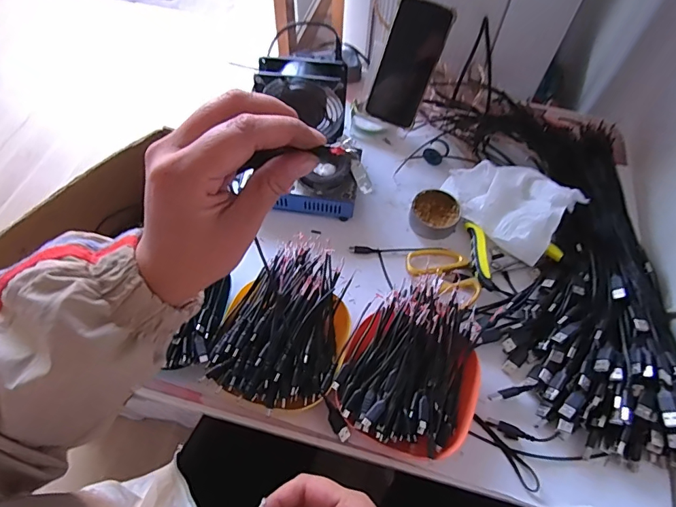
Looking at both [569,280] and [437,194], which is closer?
[569,280]

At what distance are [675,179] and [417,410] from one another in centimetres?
44.4

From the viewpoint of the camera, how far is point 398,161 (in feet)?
2.079

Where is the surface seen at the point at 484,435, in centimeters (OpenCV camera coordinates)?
(15.1, 18.8, 45.9)

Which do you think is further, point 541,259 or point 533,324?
point 541,259

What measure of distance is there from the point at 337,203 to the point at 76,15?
65.43 inches

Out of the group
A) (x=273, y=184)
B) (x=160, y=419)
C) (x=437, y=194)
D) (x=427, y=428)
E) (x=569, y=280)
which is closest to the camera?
(x=273, y=184)

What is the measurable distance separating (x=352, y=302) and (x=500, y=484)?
237 millimetres

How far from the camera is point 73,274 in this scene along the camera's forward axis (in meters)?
0.249

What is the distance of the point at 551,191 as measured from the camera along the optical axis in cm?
54.5

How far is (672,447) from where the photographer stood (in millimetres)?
423

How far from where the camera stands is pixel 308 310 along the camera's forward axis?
47.5cm

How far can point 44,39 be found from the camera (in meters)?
1.597

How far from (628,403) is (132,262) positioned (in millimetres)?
459

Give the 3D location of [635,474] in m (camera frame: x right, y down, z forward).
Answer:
(0.296, 0.219, 0.442)

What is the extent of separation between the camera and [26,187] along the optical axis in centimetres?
126.2

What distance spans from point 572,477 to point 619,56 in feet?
2.439

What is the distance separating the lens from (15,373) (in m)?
0.242

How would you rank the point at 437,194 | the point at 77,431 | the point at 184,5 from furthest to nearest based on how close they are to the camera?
the point at 184,5 → the point at 437,194 → the point at 77,431

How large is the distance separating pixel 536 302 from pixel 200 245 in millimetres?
399

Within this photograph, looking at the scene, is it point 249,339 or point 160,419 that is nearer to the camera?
point 249,339

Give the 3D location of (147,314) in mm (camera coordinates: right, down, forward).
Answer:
(-112, 36, 261)

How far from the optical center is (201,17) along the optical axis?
1644 millimetres
